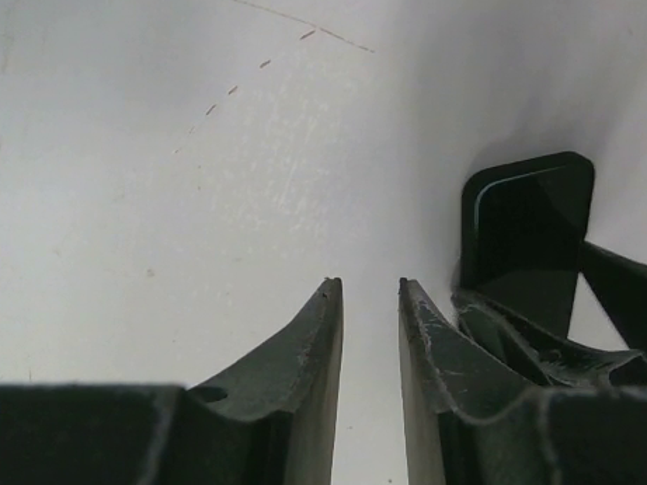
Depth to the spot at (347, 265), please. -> Its depth is about 10.3 inches.
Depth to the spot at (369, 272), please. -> Its depth is about 10.6 inches.
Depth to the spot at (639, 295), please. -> Its depth is about 10.1 inches.
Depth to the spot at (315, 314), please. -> Its depth is about 4.6 inches.
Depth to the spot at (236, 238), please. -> Its depth is about 9.3 inches.
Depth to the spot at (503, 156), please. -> Its depth is about 10.2 inches.
